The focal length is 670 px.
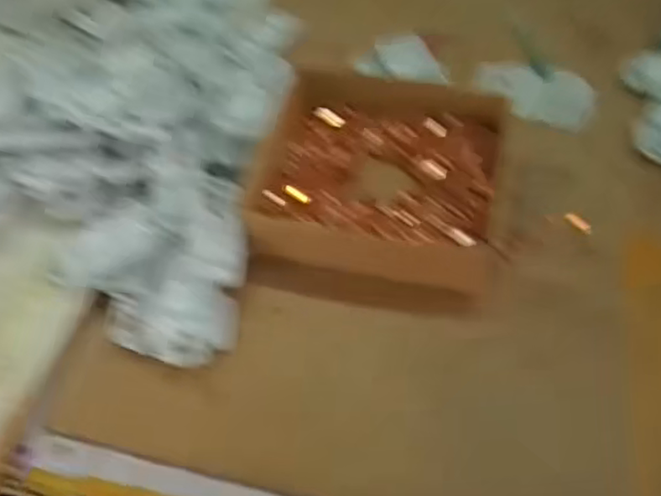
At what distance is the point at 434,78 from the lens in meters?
0.642

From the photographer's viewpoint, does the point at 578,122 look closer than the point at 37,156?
No

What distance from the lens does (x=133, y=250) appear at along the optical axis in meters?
0.545

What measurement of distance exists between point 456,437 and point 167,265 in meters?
0.276

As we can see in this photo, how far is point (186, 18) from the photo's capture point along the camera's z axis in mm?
732

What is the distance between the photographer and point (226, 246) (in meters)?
0.542

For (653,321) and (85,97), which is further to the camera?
(85,97)

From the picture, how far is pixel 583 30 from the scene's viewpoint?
698 mm

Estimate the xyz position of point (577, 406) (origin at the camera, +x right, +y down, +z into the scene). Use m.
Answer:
(0.174, 0.112, 0.468)

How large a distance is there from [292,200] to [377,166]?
89mm

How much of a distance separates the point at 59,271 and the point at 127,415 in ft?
0.536

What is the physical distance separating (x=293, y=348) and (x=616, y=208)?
1.028 ft

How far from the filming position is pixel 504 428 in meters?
0.513

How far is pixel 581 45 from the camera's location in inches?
26.86

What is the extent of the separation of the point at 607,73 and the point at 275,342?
1.352 feet

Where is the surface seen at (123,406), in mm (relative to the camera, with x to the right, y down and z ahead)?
(-193, 149, 622)

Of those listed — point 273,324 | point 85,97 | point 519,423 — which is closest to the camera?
point 519,423

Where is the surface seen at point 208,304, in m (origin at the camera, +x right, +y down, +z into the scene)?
(-0.100, 0.046, 0.544)

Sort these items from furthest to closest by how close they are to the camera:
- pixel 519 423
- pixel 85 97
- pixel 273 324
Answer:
pixel 273 324 → pixel 85 97 → pixel 519 423

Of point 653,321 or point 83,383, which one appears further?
point 83,383

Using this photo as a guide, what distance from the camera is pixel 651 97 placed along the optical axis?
0.606 m

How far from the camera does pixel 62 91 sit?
56.1 cm

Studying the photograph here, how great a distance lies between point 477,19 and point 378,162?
0.241 meters
